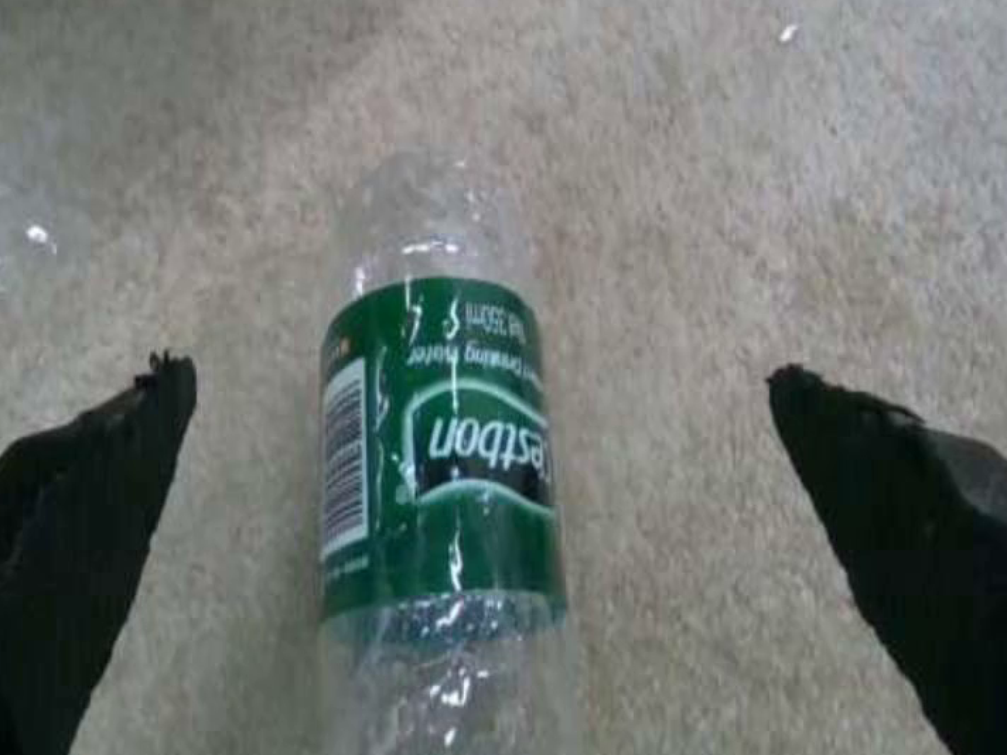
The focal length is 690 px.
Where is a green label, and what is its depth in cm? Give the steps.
Pixel: (437, 439)
Opposite edges: (323, 450), (550, 437)
Size in the image = sqrt((550 - 323)^2 + (450 - 437)^2) = 227 px
Physical size: about 5.1 cm
Depth = focal length * physical size / size in the image = 690 * 5.1 / 227 = 15.5 cm
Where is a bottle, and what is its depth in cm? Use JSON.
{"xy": [446, 644], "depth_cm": 13.3}
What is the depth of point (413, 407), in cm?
14.4
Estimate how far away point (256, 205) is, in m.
0.233
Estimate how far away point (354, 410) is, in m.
0.150
